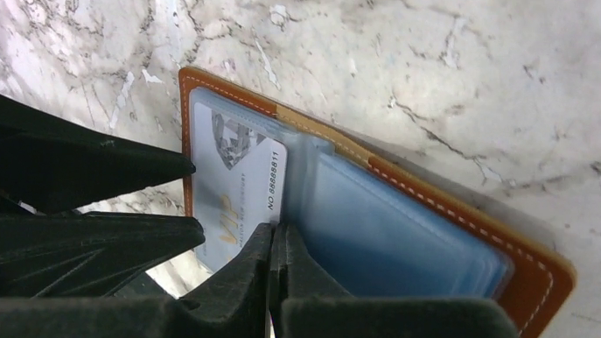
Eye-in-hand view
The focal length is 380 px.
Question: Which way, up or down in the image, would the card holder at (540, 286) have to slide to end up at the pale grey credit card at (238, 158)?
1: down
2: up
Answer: 2

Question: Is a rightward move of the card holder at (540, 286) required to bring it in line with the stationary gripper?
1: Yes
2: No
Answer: 2

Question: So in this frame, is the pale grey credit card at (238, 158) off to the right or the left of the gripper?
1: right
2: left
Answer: 2

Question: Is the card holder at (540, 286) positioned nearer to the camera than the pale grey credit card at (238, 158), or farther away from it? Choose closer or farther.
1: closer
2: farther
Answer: 1

